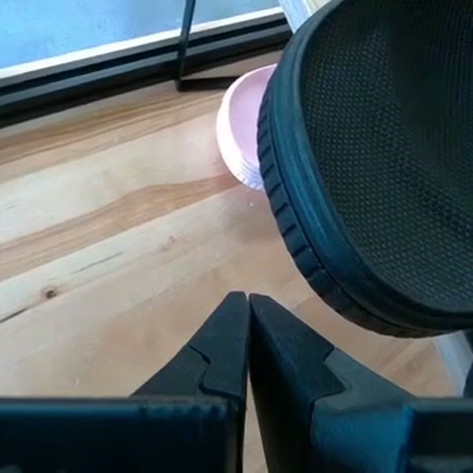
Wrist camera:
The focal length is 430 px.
**Question:** What tool-frame translation puts the tip on the black slides @ <450, 158>?
**Answer:** Looks like 1.9 in right, 1.5 in up and 0.4 in forward.

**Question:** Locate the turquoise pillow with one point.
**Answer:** I can't tell, because I don't see any turquoise pillow.

